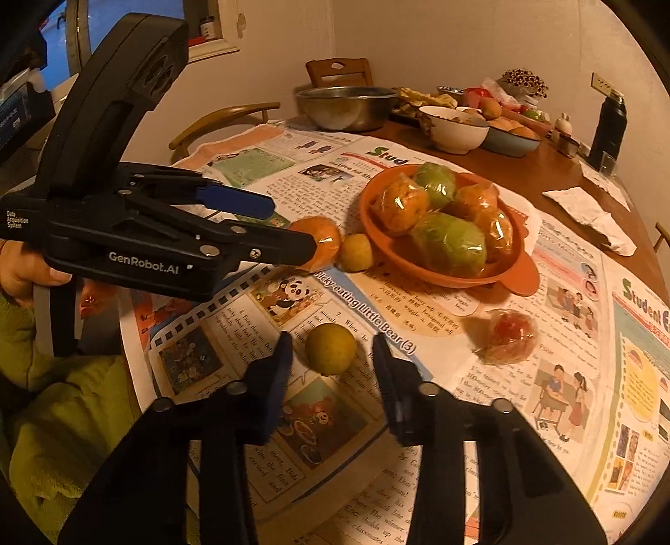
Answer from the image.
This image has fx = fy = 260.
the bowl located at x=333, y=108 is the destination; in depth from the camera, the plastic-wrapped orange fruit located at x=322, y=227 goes farther
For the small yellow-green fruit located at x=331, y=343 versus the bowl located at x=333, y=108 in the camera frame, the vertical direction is down.
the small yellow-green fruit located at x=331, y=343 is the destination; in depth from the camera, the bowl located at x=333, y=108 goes closer
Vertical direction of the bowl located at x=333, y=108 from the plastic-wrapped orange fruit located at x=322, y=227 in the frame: up
